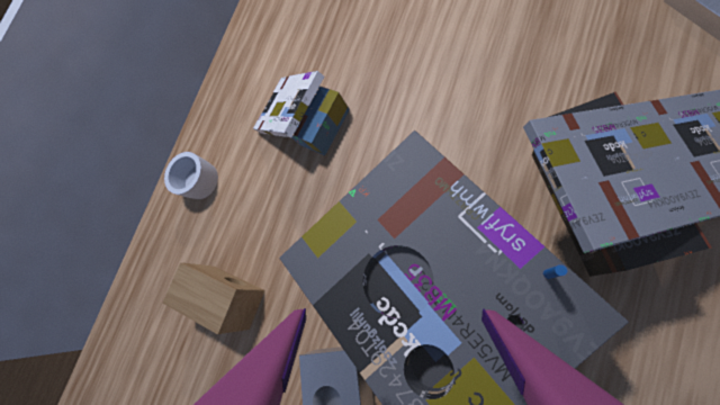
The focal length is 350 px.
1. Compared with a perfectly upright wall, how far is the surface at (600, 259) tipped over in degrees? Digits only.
0
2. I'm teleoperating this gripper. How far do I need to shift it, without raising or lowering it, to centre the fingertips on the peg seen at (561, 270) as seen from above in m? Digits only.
0.07
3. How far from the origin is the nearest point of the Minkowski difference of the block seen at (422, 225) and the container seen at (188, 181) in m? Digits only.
0.15
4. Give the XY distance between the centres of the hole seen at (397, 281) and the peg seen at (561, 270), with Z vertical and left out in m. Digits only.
0.08
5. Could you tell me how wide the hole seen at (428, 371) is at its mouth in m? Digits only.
0.03
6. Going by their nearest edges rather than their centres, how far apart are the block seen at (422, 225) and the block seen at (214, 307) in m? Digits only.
0.06
